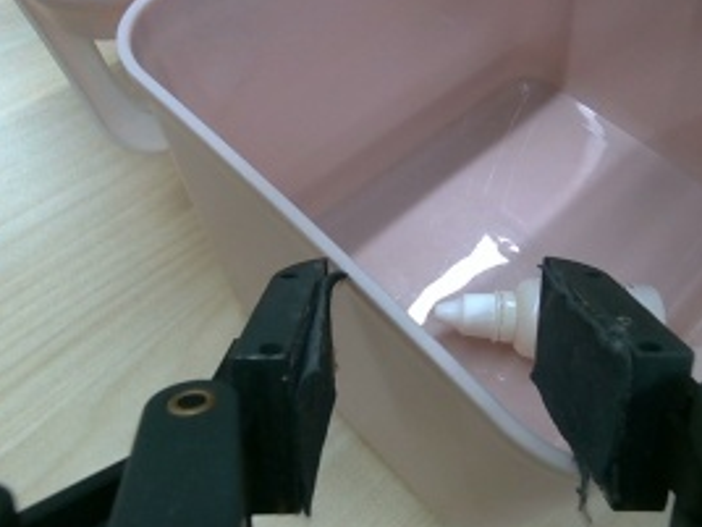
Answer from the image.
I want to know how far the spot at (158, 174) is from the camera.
278 mm
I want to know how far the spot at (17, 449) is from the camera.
212 mm
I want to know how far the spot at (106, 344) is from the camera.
232 mm
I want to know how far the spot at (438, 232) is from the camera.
254 mm
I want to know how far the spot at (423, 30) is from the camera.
230 mm
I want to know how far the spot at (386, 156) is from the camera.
267 mm
